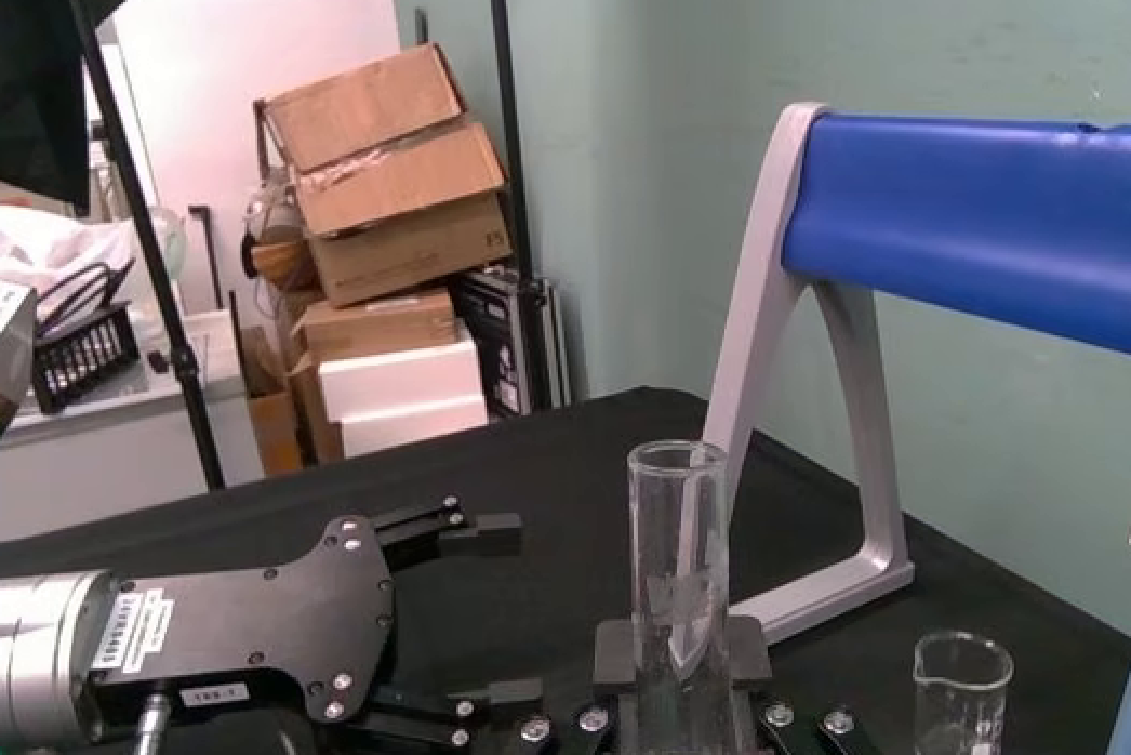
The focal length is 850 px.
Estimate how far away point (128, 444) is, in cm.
108.8
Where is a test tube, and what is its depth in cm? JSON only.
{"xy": [680, 570], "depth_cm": 14.8}
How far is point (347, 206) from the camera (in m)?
1.68
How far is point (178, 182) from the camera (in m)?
2.38
